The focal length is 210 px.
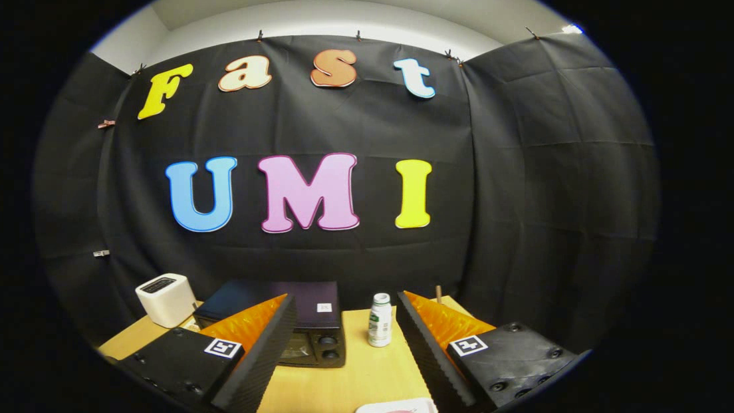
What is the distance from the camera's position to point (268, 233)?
694mm

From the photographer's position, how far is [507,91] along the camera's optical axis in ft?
2.17

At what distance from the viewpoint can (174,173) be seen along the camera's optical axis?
57.9 cm

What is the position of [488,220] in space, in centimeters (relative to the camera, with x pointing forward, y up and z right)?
(83.1, -7.4, 53.5)

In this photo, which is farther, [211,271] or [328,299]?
[211,271]

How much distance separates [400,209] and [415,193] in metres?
0.09

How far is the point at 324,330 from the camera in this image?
34.3 centimetres

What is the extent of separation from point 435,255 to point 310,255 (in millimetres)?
505

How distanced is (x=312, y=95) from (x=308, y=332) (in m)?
0.86

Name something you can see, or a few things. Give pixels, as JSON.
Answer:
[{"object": "light wooden desk", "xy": [324, 388]}, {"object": "small white boxy appliance", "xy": [165, 298]}]

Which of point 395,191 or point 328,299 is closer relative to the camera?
point 328,299

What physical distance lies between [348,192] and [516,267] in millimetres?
785

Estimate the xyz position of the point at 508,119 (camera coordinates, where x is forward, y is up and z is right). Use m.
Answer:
(0.700, 0.423, 0.632)

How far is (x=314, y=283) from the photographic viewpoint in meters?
0.57

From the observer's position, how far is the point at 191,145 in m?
0.59

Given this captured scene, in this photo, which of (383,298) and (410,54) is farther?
(410,54)

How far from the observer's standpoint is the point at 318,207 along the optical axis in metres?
0.74

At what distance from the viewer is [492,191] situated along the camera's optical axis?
2.667ft
